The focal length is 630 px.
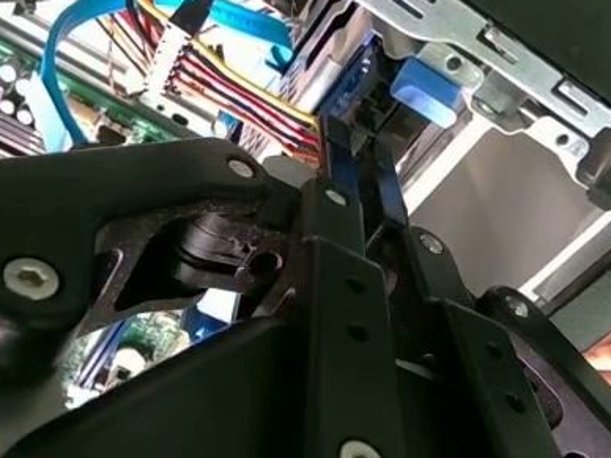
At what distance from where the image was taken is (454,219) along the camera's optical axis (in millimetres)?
277

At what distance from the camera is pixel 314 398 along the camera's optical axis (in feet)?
0.231

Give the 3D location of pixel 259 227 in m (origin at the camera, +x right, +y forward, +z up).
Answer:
(-0.008, 0.111, 0.000)

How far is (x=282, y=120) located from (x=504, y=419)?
97 mm

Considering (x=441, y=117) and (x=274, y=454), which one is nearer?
(x=274, y=454)

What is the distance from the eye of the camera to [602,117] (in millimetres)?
144

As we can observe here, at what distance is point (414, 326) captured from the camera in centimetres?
10.9

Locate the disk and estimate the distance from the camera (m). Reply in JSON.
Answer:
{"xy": [408, 88], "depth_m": 0.147}

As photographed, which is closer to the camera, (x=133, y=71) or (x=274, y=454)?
(x=274, y=454)

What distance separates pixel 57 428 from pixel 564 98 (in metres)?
0.126

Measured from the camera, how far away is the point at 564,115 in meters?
0.144

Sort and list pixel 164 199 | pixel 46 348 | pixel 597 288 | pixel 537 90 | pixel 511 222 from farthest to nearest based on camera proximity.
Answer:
pixel 511 222 > pixel 597 288 > pixel 537 90 > pixel 164 199 > pixel 46 348

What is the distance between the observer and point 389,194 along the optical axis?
0.141 meters

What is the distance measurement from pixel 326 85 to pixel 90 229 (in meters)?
0.097

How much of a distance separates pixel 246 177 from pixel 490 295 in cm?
5.2

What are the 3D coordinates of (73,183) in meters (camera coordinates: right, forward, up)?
(-0.032, 0.087, 0.006)

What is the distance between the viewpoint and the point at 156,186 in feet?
0.313

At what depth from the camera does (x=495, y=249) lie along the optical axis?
23.3cm
